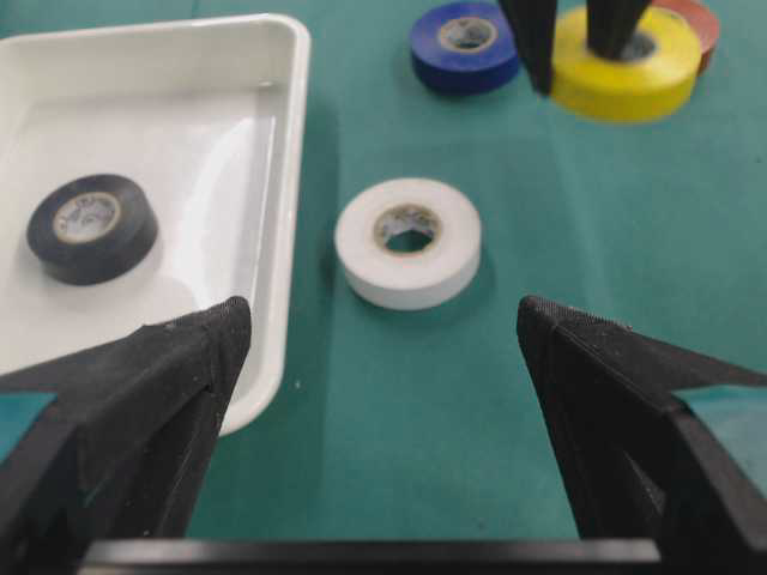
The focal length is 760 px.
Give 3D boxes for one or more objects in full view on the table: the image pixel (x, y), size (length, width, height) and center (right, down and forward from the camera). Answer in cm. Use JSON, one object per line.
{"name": "white tape roll", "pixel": [385, 277], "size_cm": [7.5, 7.3, 2.1], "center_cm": [1.3, -2.2, 40.3]}

